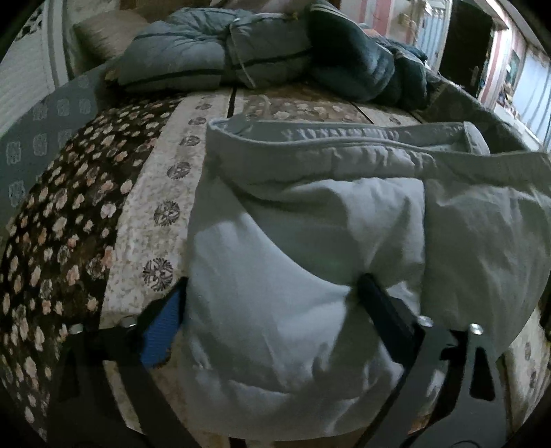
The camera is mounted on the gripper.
Query: depth from camera for the spot at pixel x=167, y=289
Result: 22.6 centimeters
Query: Which one is more in the foreground, the spot at pixel x=155, y=264 or the spot at pixel x=204, y=53?
Result: The spot at pixel x=155, y=264
Query: Depth of the spot at pixel x=168, y=246 from the viewer?
Result: 26.3 centimeters
Query: In terms of depth, which comes first from the camera: the spot at pixel x=381, y=78 or the spot at pixel x=154, y=123?
Result: The spot at pixel x=154, y=123
Query: depth from camera for the spot at pixel x=231, y=80
Result: 65.1 centimeters
